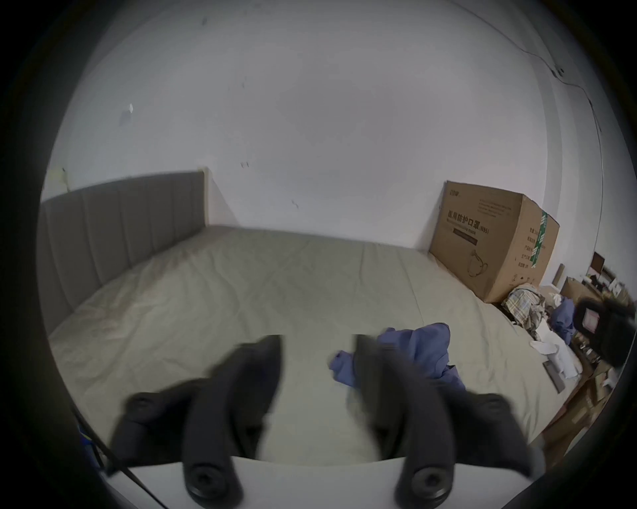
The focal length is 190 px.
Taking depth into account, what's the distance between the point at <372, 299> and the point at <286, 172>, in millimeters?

Roughly 827 millimeters

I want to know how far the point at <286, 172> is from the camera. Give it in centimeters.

Roughly 99.3 centimeters

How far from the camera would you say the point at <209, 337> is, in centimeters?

Roughly 33.8 centimeters

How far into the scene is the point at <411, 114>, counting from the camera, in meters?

Roughly 0.805 meters

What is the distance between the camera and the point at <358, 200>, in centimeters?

Roughly 104.1 centimeters

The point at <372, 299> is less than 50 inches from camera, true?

Yes

